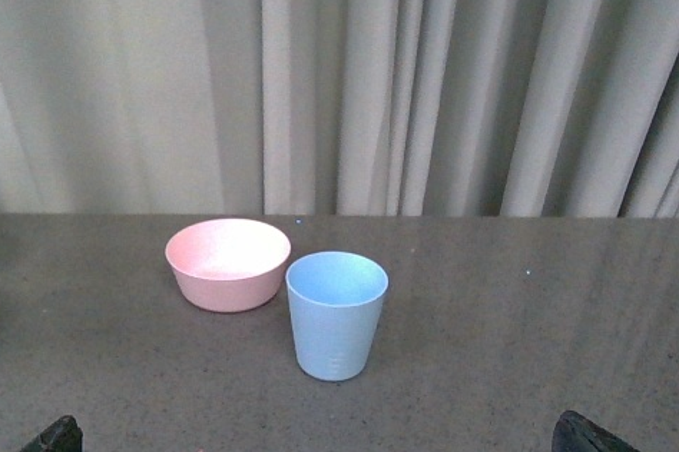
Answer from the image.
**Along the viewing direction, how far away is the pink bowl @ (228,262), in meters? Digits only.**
0.605

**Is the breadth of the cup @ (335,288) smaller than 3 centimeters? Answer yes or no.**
no

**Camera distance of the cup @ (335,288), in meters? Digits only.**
0.475

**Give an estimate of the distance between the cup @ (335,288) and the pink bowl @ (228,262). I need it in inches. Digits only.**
6.5

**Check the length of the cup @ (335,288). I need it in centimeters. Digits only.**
10.3

